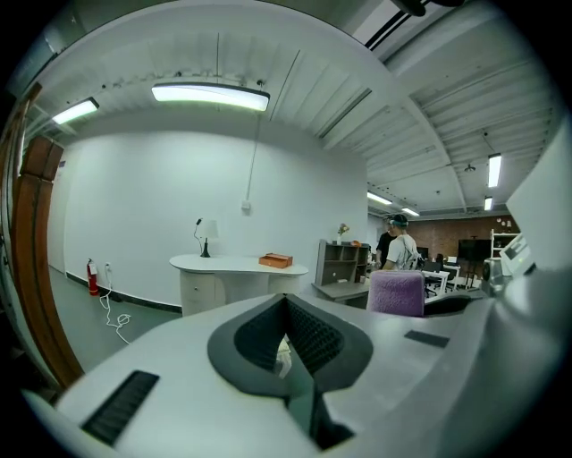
What's the depth to point (357, 198)? Roughly is fine. Tell me briefly.
It's 2.0 m away.
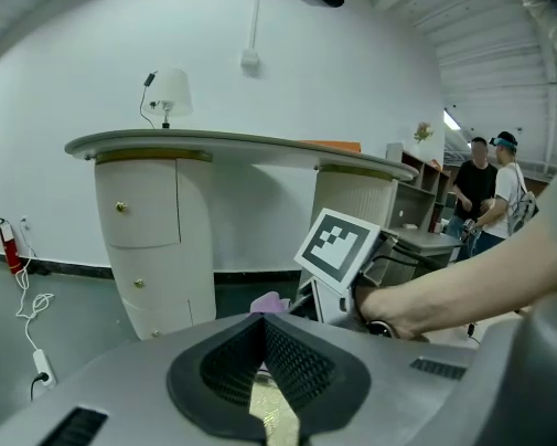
What's the depth to the white curved counter @ (240, 149)? Roughly is fine. Tell me briefly.
It's 0.4 m away.
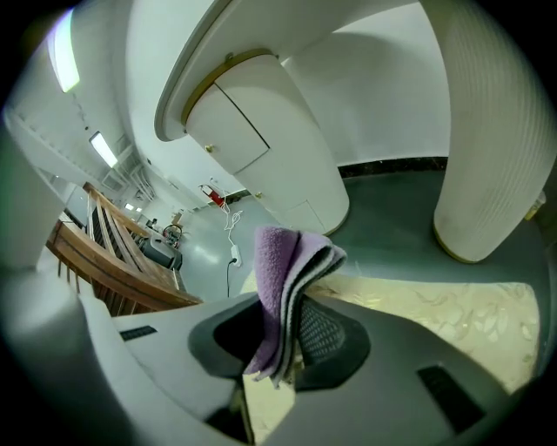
What's the depth to point (391, 233)? Roughly is fine. Tell me briefly.
It's 0.5 m away.
